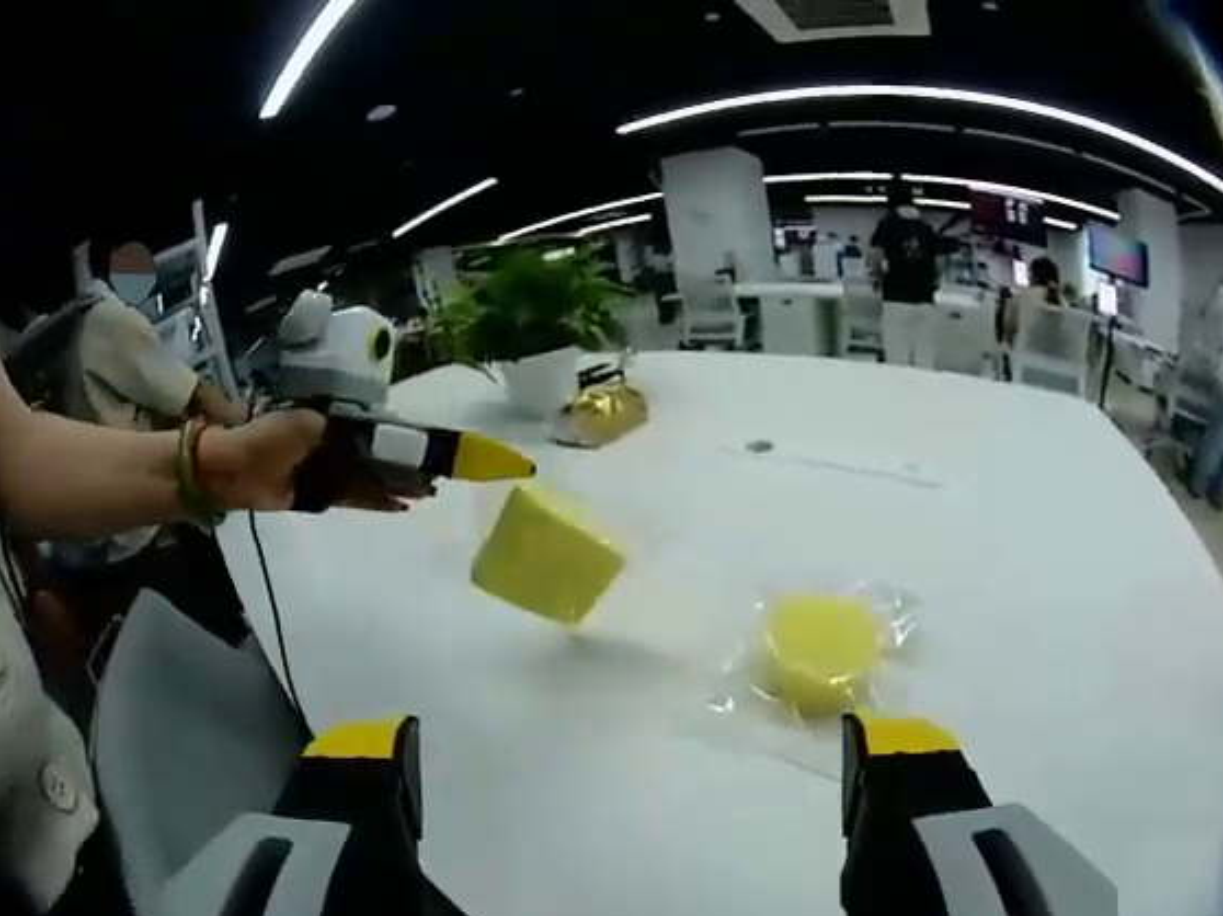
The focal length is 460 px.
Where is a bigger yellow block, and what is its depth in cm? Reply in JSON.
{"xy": [546, 559], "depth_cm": 28.5}
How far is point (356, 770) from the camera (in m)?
0.072
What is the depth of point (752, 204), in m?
4.259
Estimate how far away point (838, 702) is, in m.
0.252
